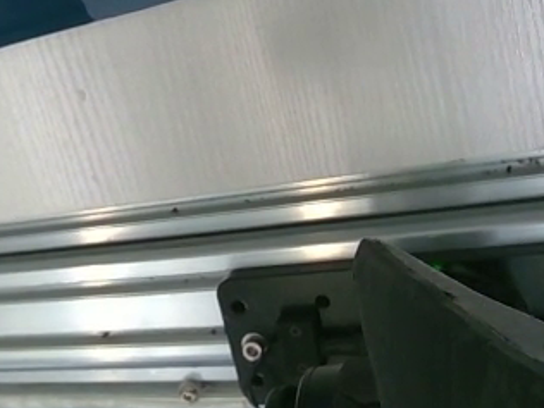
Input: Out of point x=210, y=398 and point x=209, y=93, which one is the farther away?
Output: Point x=210, y=398.
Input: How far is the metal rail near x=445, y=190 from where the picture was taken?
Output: 29.7 centimeters.
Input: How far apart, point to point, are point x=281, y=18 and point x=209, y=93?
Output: 4.6 centimeters.
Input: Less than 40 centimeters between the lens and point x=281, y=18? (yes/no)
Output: Yes.
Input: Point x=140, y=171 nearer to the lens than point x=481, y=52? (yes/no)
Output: No.
